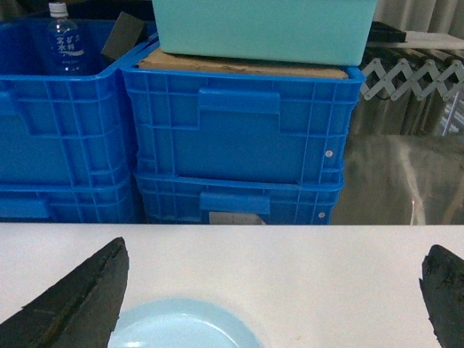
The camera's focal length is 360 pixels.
Q: What's the fingertip-to-target distance if the target is the teal rectangular tub in meters?
A: about 0.444 meters
